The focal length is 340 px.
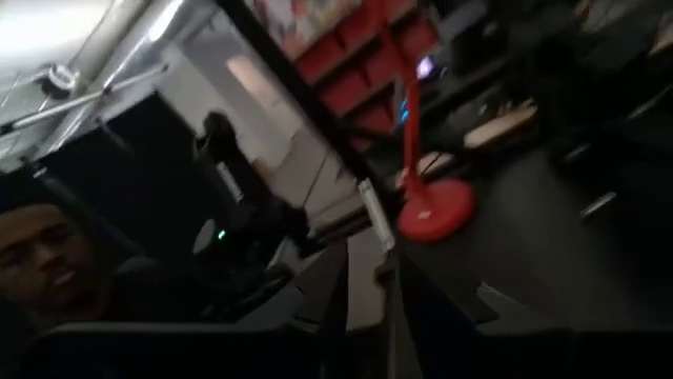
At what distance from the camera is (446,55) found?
1.074 meters

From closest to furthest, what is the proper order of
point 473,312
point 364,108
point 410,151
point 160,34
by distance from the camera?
1. point 473,312
2. point 410,151
3. point 364,108
4. point 160,34

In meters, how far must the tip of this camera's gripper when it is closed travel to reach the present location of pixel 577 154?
0.378

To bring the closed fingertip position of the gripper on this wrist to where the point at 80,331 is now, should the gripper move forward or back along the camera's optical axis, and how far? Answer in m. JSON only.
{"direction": "back", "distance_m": 0.074}

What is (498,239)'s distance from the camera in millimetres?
507

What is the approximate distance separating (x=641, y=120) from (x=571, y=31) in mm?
118

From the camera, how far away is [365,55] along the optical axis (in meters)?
2.485

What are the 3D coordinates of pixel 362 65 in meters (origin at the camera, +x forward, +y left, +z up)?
(2.543, -0.169, 0.931)

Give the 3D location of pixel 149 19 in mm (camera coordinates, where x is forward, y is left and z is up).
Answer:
(3916, 2185, 1980)

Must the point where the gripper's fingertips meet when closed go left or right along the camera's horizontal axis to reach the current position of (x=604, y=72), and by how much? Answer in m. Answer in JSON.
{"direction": "right", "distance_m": 0.248}

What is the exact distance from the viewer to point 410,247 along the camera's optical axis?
9.4 centimetres

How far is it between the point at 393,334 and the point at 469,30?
0.884 metres

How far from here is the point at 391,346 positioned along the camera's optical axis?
19.00 inches

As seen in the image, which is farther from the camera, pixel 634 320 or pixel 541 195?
pixel 541 195

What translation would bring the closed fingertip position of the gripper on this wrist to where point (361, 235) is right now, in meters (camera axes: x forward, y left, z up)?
(0.668, -0.039, -0.080)

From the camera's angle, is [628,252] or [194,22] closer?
[628,252]

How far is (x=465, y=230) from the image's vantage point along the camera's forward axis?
569 millimetres

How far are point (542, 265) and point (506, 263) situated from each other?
4.6 cm

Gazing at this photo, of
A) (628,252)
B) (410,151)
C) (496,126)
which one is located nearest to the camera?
(628,252)

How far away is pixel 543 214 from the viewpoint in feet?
1.611

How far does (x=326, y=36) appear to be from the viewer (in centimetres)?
240.8

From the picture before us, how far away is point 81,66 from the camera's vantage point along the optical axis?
4.054 meters

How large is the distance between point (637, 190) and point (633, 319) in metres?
0.184

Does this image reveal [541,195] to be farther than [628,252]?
Yes

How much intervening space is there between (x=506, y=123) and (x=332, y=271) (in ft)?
2.438

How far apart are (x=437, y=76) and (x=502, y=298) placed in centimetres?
112.1

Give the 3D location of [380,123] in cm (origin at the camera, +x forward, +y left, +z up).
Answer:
(271.8, -32.2, 53.5)
